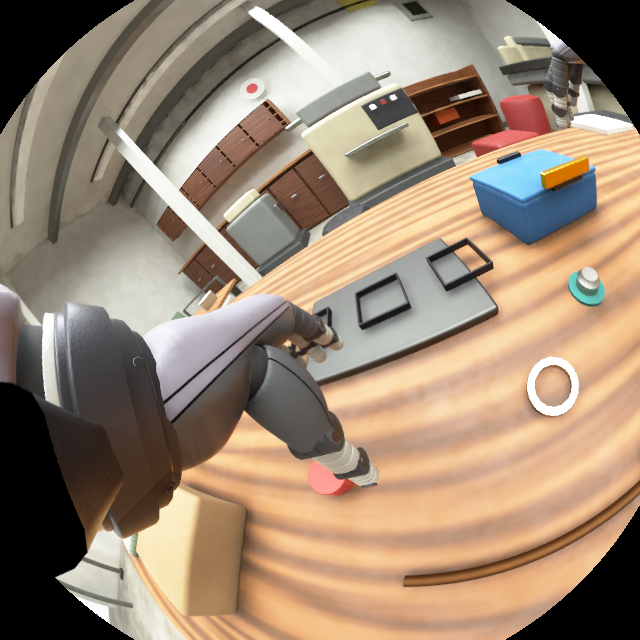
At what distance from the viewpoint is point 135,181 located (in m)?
3.628

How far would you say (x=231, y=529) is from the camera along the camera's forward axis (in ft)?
0.552

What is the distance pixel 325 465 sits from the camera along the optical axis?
95 mm

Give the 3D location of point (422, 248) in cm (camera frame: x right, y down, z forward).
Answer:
(16.5, -11.5, 32.0)

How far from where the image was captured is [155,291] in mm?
4282

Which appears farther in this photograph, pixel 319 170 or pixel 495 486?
pixel 319 170

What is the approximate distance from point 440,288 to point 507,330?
0.101m

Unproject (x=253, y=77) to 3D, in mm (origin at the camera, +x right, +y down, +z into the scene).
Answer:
(-1308, -4770, 2344)

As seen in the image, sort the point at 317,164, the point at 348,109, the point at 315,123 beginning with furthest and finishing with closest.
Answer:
the point at 317,164
the point at 315,123
the point at 348,109

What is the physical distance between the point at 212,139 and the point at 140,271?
344.3 centimetres

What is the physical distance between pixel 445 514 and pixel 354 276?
1.279ft

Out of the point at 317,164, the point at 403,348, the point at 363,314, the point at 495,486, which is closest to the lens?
the point at 495,486

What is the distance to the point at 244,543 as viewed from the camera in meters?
0.168

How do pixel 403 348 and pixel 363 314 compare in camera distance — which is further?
pixel 363 314

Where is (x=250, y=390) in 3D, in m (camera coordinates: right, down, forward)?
(-0.024, 0.024, 0.072)

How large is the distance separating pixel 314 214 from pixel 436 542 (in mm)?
4227

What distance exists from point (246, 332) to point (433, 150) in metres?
3.284

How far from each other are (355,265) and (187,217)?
3.347 meters

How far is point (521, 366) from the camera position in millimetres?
141

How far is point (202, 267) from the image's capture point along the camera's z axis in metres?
4.615

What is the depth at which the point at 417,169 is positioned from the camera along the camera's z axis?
228.0 cm

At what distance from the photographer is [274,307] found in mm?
107

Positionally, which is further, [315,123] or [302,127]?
[302,127]
